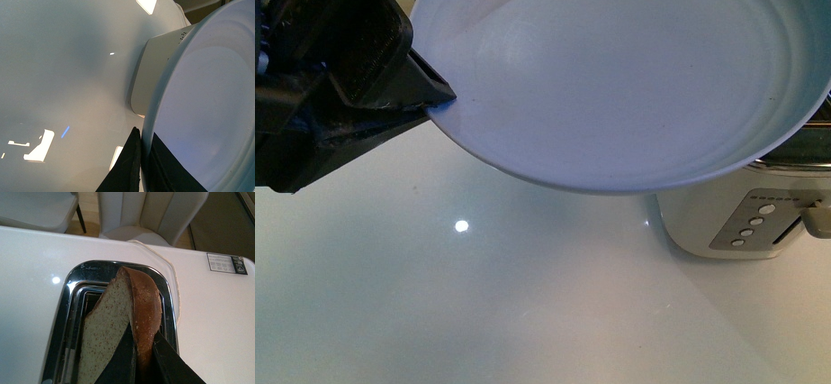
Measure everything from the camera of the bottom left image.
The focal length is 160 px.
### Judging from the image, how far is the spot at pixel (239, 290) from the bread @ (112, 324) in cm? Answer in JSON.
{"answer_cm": 50.7}

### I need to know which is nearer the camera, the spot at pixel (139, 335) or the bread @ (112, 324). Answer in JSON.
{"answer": "spot at pixel (139, 335)"}

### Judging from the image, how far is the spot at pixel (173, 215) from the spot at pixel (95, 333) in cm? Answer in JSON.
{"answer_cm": 84.5}

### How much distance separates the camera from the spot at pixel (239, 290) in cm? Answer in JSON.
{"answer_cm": 49.0}

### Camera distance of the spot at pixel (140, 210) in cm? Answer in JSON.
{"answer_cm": 89.4}

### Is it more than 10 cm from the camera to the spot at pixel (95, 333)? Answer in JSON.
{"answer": true}

